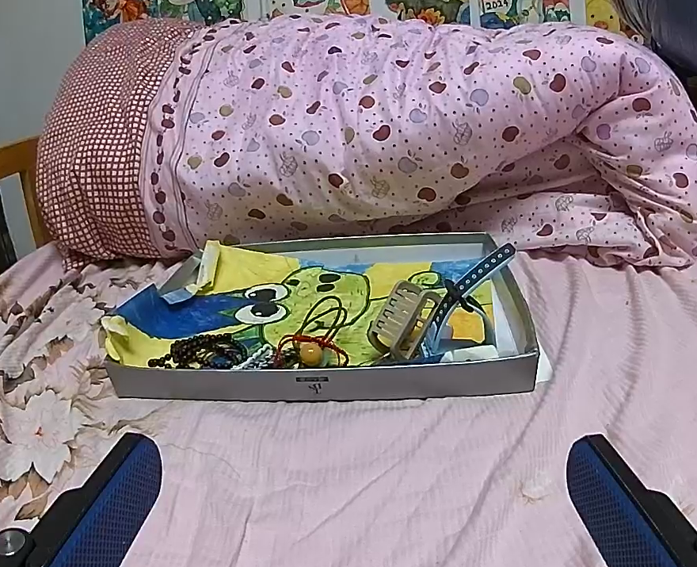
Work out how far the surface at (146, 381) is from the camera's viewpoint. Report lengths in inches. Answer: The surface at (146, 381) appears at a camera distance of 14 inches.
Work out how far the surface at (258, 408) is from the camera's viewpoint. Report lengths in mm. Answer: The surface at (258, 408) lies at roughly 351 millimeters from the camera.
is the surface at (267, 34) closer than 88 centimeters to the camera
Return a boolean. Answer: True
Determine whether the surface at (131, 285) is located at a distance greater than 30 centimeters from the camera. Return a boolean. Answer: True
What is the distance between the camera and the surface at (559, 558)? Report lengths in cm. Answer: The range from the camera to the surface at (559, 558) is 20 centimeters.
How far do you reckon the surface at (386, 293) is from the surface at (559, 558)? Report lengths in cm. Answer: As the crow flies, the surface at (386, 293) to the surface at (559, 558) is 33 centimeters.
